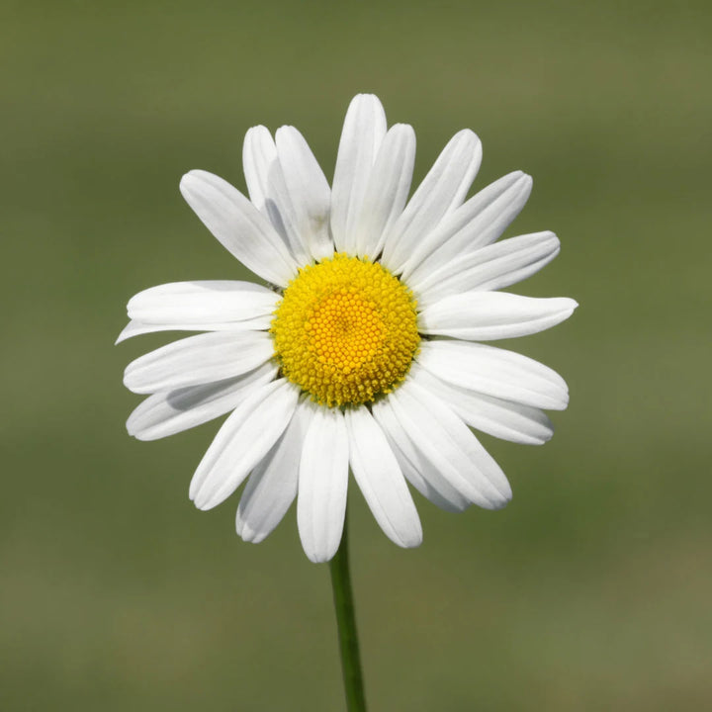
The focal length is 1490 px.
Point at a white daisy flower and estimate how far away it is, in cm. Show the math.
Location: (352, 332)
Endpoints: (210, 506), (479, 142)
Span in pixels = sqrt((479 - 210)**2 + (506 - 142)**2) = 453 px
Physical span ~ 4.4 cm
Distance = focal length * physical span / span in pixels = 1490 * 4.4 / 453 = 14.5 cm
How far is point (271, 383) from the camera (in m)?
0.148
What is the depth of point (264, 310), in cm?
14.9
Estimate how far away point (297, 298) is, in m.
0.149
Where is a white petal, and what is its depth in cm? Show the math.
Location: (322, 483)
Endpoints: (318, 562), (326, 409)
Span in pixels = sqrt((326 - 318)**2 + (562 - 409)**2) = 153 px
Physical span ~ 1.5 cm
Distance = focal length * physical span / span in pixels = 1490 * 1.5 / 153 = 14.6 cm
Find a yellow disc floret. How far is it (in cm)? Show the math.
Location: (345, 331)
Endpoints: (329, 406), (361, 260)
Span in pixels = sqrt((361 - 329)**2 + (406 - 260)**2) = 149 px
Physical span ~ 1.5 cm
Distance = focal length * physical span / span in pixels = 1490 * 1.5 / 149 = 15.0 cm
